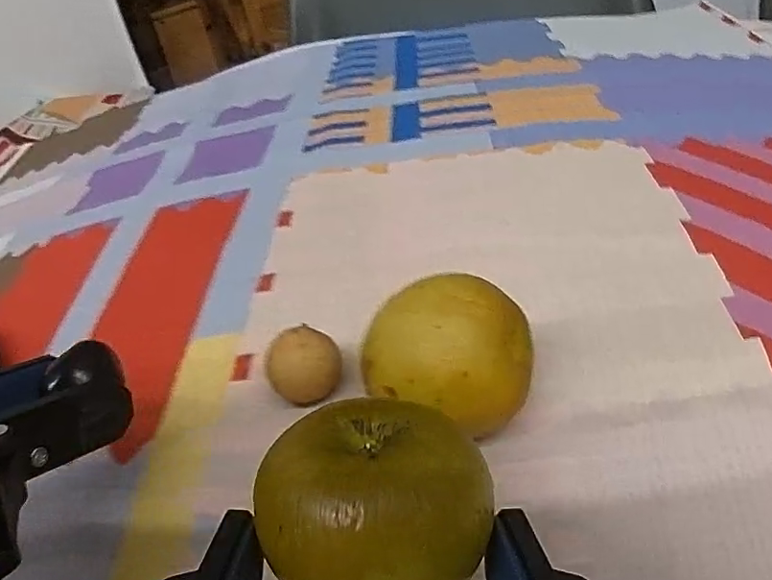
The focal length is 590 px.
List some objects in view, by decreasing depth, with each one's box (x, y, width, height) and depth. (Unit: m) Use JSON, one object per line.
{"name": "yellow round fruit", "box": [265, 325, 77, 80], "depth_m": 0.188}
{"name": "yellow round fruit", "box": [361, 274, 172, 165], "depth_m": 0.152}

